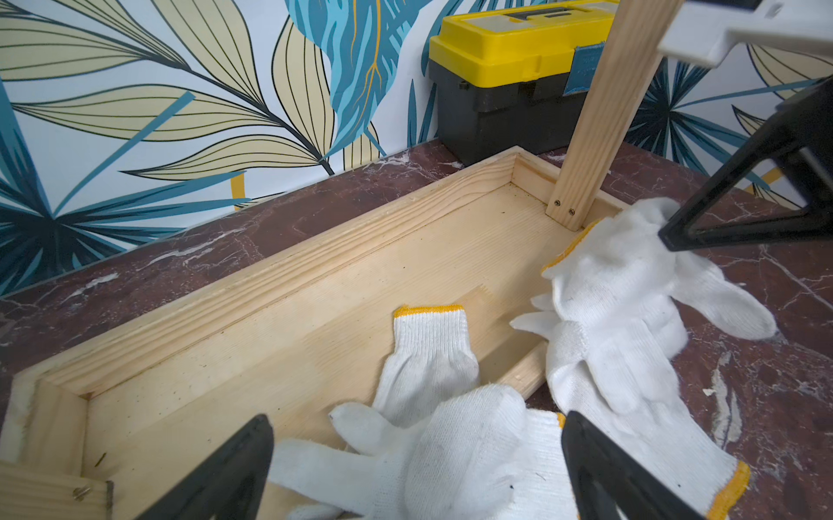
Q1. Measured only along the gripper's pointing direction, how far away from the fingertips is the glove at (441, 468)?
(A) 10.4 cm (B) 1.9 cm (C) 5.9 cm (D) 3.4 cm
A1. D

Q2. For the glove at (441, 468), what's the left/right correction for the gripper?
A2. 1.4 cm to the right

